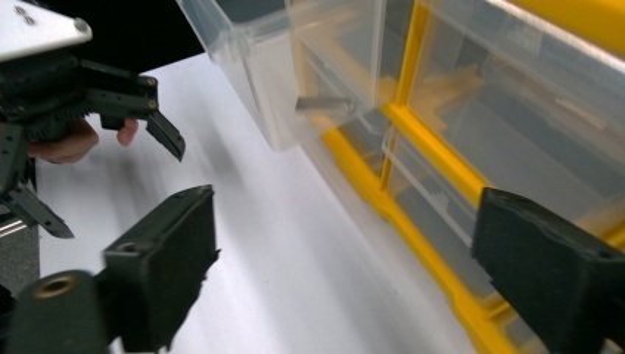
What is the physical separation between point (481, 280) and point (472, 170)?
0.279 ft

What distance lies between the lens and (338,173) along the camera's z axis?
329mm

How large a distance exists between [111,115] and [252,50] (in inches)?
7.18

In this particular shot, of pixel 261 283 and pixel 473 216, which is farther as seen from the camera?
pixel 261 283

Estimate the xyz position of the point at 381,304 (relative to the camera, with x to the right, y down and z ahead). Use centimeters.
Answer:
(5.4, 10.0, 25.1)

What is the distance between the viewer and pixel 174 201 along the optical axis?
83 millimetres

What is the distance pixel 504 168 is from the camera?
15.6 cm

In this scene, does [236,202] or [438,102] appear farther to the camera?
[236,202]

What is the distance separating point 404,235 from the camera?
26.4 centimetres

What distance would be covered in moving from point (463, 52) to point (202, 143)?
289mm

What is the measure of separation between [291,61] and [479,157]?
10.7cm

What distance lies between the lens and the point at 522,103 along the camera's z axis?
5.36 inches

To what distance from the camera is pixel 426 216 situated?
0.235 meters

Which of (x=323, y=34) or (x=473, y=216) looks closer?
(x=323, y=34)

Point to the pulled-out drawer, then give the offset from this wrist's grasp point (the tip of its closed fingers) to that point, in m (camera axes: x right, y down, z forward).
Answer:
[295, 67], offset (-0.017, -0.058, 0.039)

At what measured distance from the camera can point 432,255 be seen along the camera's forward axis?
24.7 centimetres

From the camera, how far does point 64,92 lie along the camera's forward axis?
8.90 inches

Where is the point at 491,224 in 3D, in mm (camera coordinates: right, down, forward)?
(49, 13, 87)
